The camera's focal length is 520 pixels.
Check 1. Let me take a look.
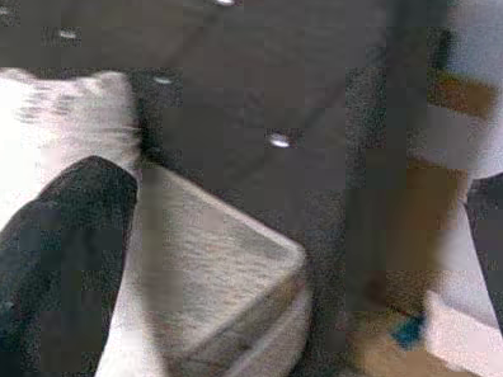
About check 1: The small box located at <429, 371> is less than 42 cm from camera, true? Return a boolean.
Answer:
False
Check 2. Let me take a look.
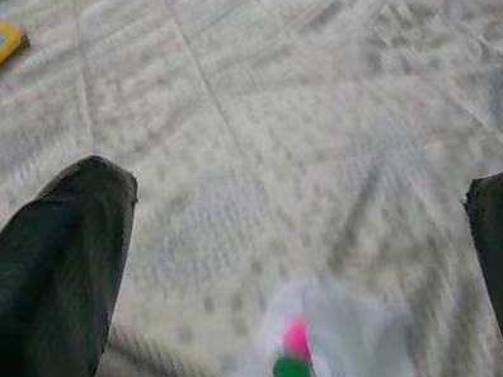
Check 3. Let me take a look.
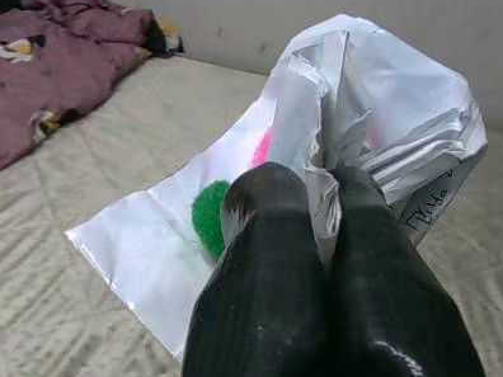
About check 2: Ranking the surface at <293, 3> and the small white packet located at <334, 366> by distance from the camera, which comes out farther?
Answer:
The surface at <293, 3>.
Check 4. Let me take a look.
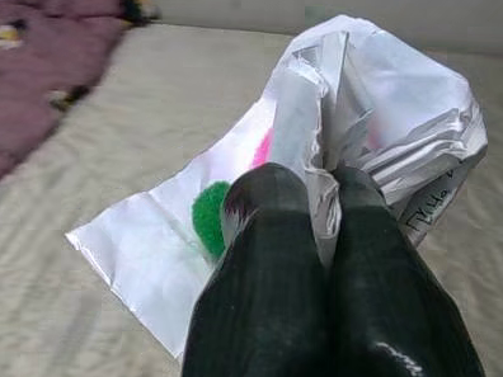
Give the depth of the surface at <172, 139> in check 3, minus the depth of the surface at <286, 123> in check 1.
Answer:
18.3 cm.
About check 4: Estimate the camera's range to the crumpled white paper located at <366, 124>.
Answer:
About 10.9 cm.
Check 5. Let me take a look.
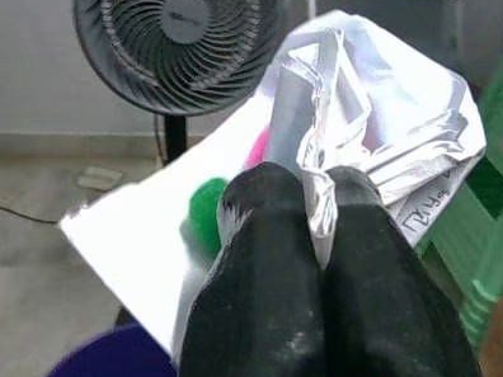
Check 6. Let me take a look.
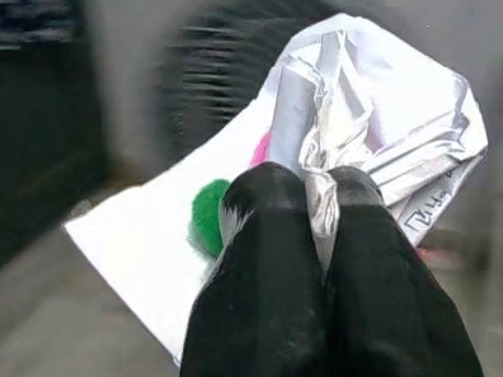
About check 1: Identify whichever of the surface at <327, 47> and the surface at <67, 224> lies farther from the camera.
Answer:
The surface at <327, 47>.
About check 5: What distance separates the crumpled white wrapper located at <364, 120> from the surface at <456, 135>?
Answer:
About 2.0 cm.
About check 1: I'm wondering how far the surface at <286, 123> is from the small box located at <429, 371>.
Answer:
About 59.3 cm.
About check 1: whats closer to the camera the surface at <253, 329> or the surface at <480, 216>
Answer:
The surface at <480, 216>.
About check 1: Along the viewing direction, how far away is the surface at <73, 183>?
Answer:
About 8.4 cm.
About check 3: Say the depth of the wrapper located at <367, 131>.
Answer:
About 11.5 cm.
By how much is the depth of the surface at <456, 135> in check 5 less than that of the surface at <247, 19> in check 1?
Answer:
61.3 cm.
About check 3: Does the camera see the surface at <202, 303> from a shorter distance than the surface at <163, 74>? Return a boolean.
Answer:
True
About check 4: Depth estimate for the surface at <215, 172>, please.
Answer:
About 13.1 cm.
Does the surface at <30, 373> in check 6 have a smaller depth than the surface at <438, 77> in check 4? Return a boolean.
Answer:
False
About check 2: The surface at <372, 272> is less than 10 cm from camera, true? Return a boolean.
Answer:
False
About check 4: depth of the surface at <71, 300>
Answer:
About 57.7 cm.
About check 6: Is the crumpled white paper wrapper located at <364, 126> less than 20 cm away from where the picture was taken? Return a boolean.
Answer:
True
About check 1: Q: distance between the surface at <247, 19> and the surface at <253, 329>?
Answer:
About 42.6 cm.
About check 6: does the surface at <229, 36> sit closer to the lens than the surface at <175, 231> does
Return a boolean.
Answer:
False
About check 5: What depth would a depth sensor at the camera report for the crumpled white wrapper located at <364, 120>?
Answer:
About 11.1 cm.
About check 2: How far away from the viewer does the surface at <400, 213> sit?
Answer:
About 32.2 cm.
